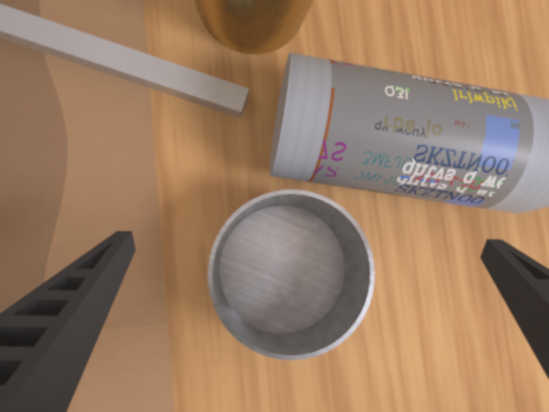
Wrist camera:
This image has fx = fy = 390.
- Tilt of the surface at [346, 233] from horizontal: 88 deg
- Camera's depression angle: 82 deg
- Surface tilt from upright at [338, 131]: 67 deg
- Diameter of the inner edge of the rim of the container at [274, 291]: 5.7 cm
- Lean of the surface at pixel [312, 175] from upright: 14 deg
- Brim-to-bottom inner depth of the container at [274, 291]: 3.0 cm
